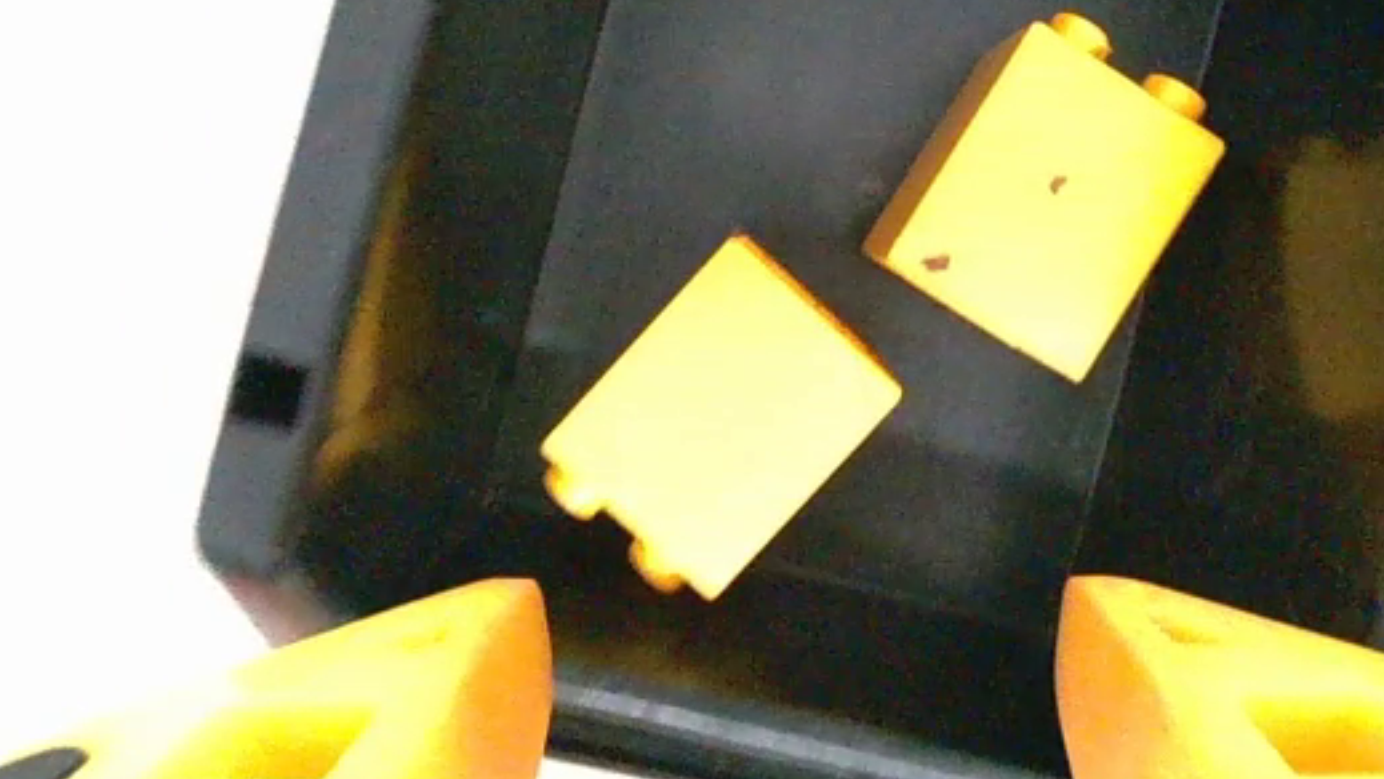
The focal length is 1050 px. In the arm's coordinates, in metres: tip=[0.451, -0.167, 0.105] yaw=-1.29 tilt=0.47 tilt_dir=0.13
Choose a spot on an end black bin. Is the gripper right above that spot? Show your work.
End black bin: pixel (385, 132)
Spot straight below the gripper: (772, 506)
Gap right in the picture: about -0.037 m
Gap up in the picture: about 0.045 m
Picture right, in the arm's axes = (cos(yaw), sin(yaw)) = (cos(-1.29), sin(-1.29)) = (0.277, -0.961)
Picture up, in the arm's axes = (-sin(yaw), cos(yaw)) = (0.961, 0.277)
Move = gap right * picture right + gap up * picture up = -0.037 * (0.277, -0.961) + 0.045 * (0.961, 0.277) = (0.033, 0.048) m
Target = tip + move = (0.451, -0.167) + (0.033, 0.048) = (0.484, -0.119) m
Distance to move = sqrt(0.033^2 + 0.048^2) = 0.058 m
Lined up (within 0.02 m)? 0.058 >= 0.02, so no
